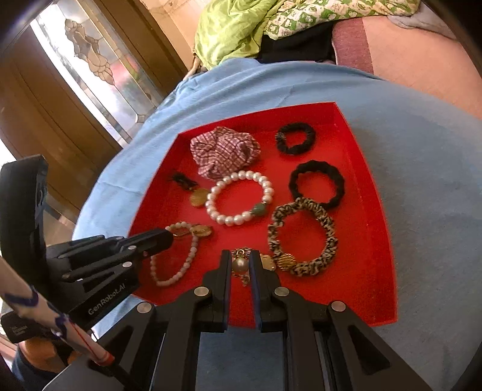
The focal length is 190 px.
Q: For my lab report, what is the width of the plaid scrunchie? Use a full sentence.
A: The estimated width of the plaid scrunchie is 72 mm.
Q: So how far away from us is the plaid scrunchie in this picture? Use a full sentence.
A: The z-distance from the camera to the plaid scrunchie is 202 mm.
